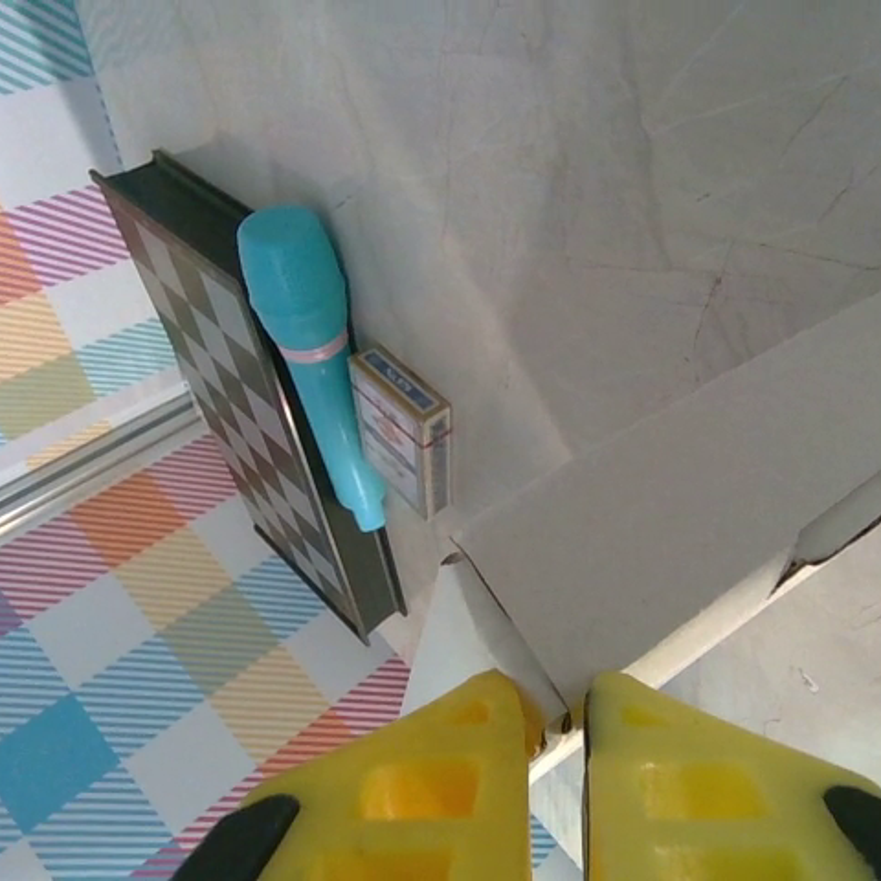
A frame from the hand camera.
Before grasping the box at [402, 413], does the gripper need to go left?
Yes.
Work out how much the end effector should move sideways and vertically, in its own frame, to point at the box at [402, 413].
The alignment correction needed for the box at [402, 413] in the gripper's frame is 0.074 meters left and 0.072 meters down.
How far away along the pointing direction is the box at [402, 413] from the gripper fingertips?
Ignoring sideways offset, the box at [402, 413] is ahead of the fingertips along the approach axis by 0.257 meters.
